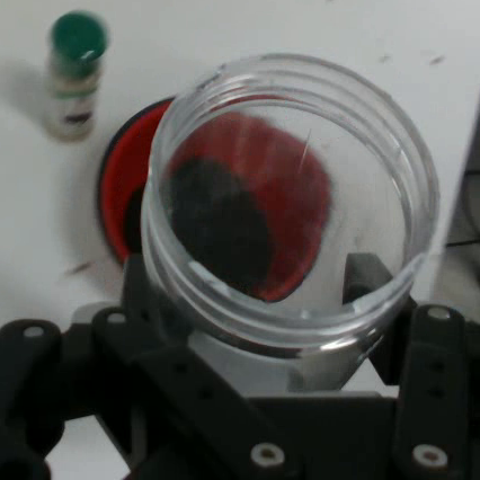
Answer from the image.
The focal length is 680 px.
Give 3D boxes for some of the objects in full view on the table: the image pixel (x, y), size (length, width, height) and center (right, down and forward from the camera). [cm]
- green-capped glass bottle: [79, 41]; [4.0, 3.4, 10.4]; [-11.2, -10.5, 45.3] cm

